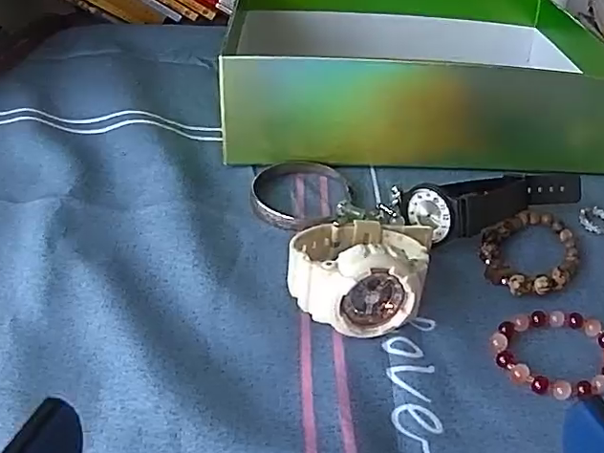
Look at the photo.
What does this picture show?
Watches and several bracelets lie on a patterned cloth in front of a shiny box, with some books behind.

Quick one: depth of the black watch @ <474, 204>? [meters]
0.294 metres

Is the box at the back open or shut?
The box is open.

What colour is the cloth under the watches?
Greyish blue, with pink and white stripes.

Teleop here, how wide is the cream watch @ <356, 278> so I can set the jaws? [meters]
0.061 metres

